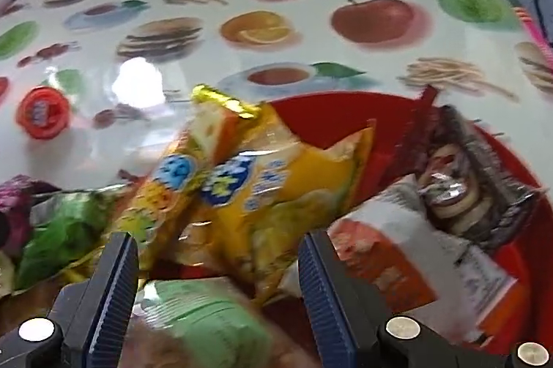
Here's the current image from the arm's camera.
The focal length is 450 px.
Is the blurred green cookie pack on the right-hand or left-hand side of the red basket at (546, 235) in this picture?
left

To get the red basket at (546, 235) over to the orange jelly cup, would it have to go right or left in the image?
left

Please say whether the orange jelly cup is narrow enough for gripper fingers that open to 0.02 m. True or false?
false

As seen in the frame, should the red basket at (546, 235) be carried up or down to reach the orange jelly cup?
up

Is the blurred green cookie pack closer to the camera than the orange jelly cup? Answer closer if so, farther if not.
closer

